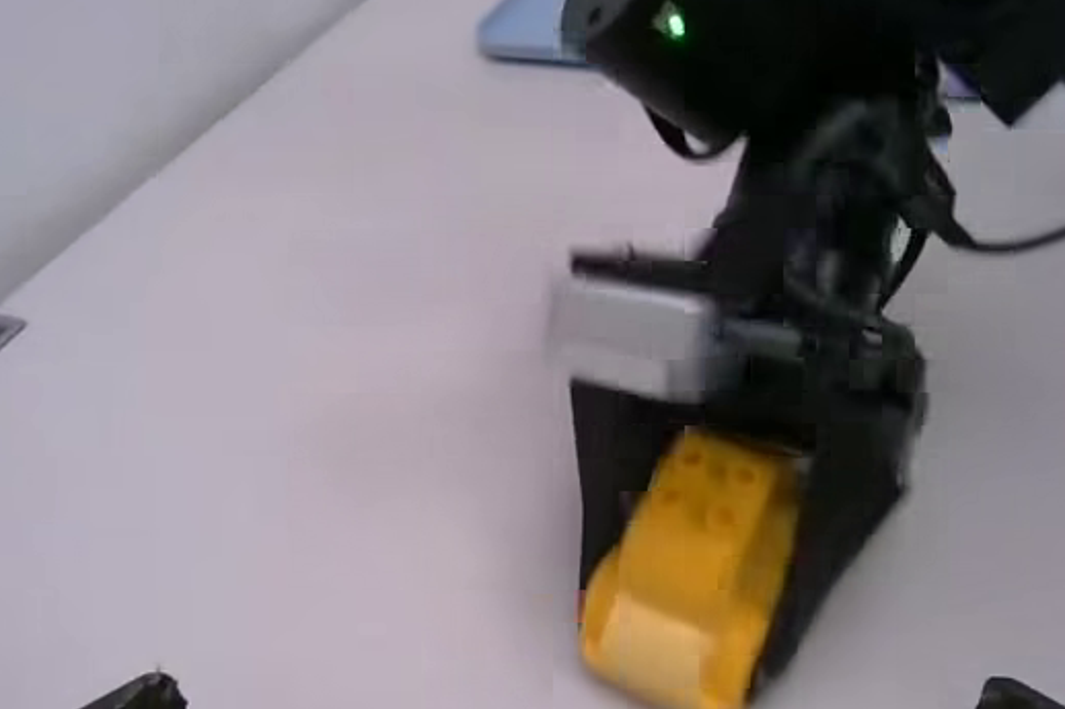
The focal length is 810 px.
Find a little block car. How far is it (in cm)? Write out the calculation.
Position in the image: (710, 529)
Endpoints: (649, 702), (731, 440)
Span in the image = √((731 − 649)² + (702 − 440)²) = 275 px
Actual span ≈ 8.5 cm
Distance = focal length × actual span ÷ span in the image = 810 × 8.5 ÷ 275 = 25.0 cm
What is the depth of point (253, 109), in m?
0.557
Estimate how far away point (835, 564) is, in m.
0.243
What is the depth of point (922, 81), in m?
0.235
